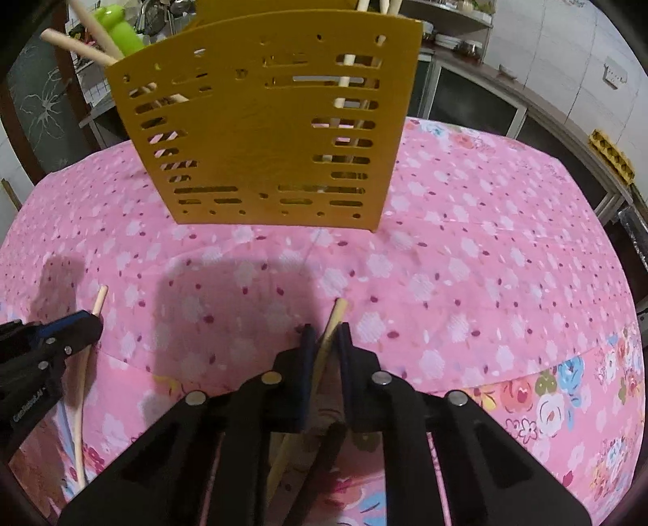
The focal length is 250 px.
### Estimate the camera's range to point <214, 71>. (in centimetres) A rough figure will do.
7 centimetres

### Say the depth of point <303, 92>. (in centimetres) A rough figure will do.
9 centimetres

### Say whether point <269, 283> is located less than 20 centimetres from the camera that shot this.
Yep

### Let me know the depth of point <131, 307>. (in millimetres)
126 millimetres

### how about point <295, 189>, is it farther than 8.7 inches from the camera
Nope

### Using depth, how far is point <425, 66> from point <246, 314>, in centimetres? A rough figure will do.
136 centimetres

